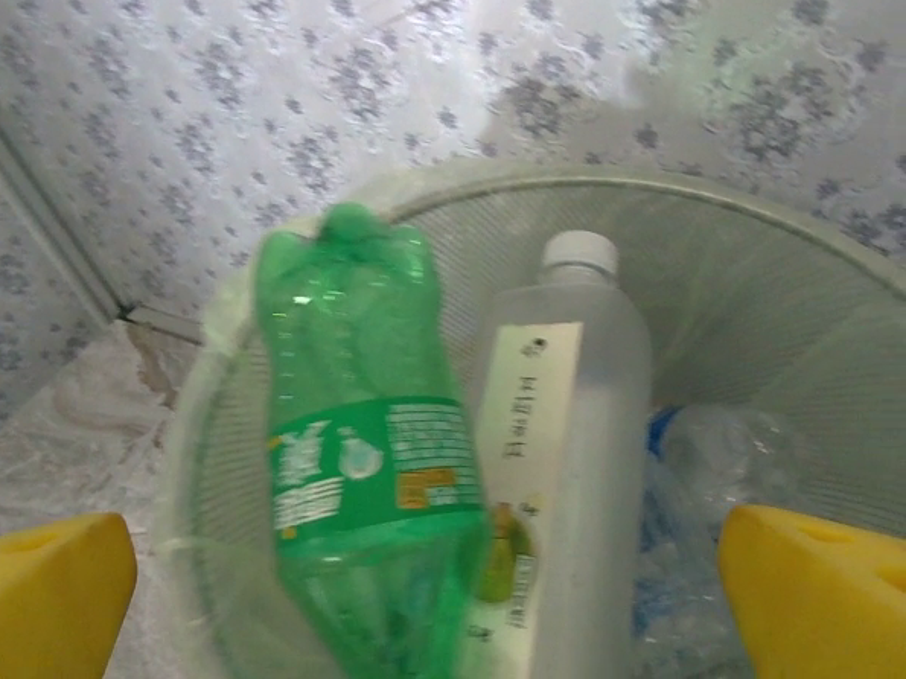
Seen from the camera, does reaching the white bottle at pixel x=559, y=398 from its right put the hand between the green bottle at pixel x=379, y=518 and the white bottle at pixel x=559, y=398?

No.

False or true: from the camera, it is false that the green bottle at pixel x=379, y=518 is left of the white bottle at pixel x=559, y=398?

False.

